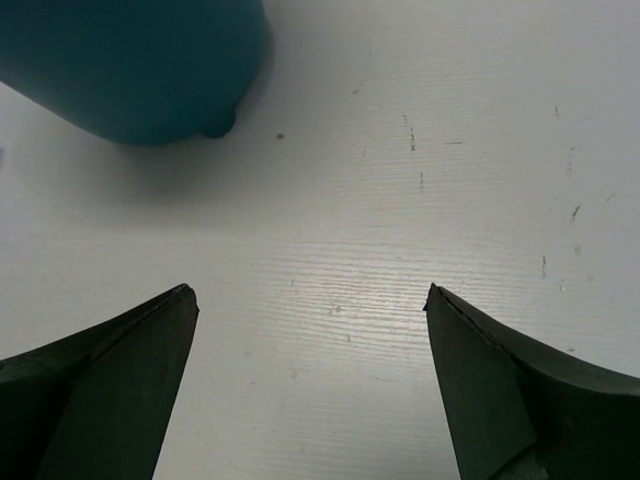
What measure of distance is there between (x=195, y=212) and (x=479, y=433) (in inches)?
12.49

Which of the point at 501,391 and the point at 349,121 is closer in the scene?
the point at 501,391

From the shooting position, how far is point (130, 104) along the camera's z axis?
0.31 m

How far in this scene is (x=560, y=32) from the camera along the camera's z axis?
33.0 centimetres

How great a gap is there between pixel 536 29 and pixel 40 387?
394 mm

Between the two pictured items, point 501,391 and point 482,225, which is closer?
point 501,391

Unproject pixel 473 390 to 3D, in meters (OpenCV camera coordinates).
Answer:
(0.037, 0.036, 0.102)

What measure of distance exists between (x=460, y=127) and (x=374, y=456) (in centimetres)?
24.5

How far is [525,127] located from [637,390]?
294 millimetres

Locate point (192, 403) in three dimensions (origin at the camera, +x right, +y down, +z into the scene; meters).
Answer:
(-0.096, 0.123, 0.320)

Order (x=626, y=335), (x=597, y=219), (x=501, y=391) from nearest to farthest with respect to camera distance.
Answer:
1. (x=501, y=391)
2. (x=626, y=335)
3. (x=597, y=219)

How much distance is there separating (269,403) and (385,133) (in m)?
0.23

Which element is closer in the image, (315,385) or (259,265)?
(315,385)

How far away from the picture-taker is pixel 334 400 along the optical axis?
0.29 metres

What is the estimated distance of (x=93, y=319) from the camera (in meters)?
0.37

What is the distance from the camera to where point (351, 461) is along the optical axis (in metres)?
0.28

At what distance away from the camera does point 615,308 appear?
0.861ft

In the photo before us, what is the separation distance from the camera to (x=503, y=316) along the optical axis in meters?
0.28

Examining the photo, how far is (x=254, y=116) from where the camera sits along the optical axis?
1.264ft

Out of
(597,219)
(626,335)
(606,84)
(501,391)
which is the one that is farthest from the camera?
(606,84)

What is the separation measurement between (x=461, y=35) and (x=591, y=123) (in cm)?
12.6

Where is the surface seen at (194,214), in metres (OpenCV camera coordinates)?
(-0.108, -0.022, 0.371)

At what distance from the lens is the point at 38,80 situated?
0.917 feet
